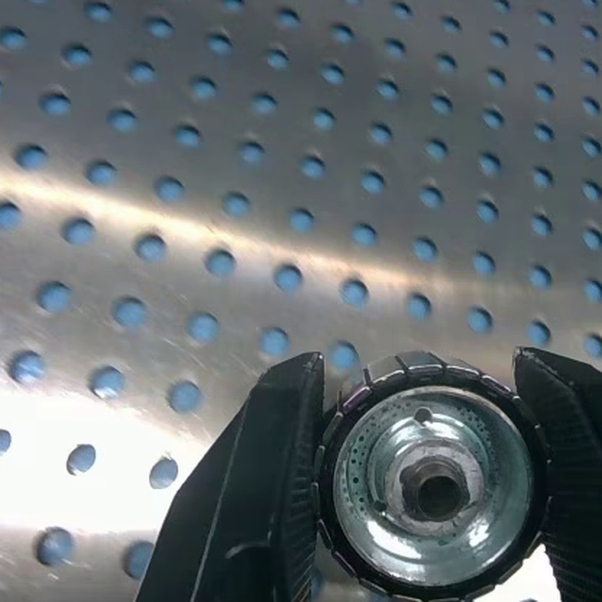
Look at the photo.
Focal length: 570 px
### Determine whether the roller is narrower than 7 centimeters.
yes

